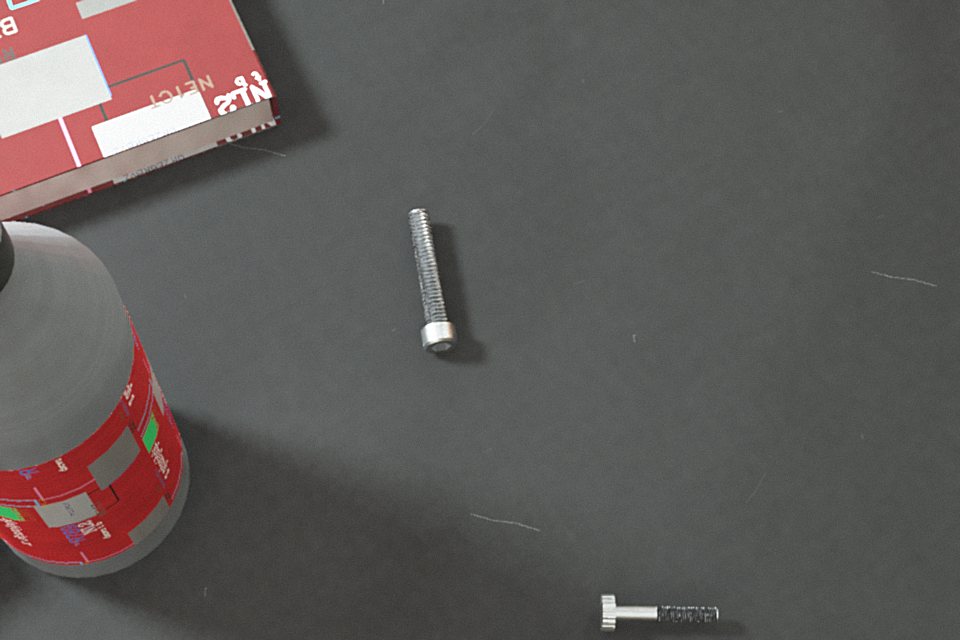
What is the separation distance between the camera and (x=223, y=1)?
61.1 centimetres

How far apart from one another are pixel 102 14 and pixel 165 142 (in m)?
0.06

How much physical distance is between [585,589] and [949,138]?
0.23 m

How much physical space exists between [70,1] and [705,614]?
330 millimetres

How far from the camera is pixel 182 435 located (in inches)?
21.92

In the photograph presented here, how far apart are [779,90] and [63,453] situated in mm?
320

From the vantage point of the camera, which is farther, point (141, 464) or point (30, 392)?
point (141, 464)

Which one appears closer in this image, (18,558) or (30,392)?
(30,392)

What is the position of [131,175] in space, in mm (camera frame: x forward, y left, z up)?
(600, 131, 54)

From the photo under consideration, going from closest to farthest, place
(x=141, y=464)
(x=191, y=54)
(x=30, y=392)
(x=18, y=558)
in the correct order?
(x=30, y=392)
(x=141, y=464)
(x=18, y=558)
(x=191, y=54)

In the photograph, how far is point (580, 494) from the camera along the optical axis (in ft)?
1.80

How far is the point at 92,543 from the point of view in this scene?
19.89 inches

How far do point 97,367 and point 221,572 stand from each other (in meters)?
0.13

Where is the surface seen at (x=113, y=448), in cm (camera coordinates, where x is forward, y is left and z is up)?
(46.1, 10.6, -3.7)

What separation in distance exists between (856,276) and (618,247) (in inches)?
3.47

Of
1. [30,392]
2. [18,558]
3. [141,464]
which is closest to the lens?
[30,392]

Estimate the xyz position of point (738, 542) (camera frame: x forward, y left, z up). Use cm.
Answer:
(54.3, -8.8, -7.6)

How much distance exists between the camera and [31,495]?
1.503ft

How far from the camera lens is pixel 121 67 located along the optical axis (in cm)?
59.7

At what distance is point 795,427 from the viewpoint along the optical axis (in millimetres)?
561

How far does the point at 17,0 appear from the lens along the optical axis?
0.61 meters

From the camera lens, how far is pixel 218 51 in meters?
0.60
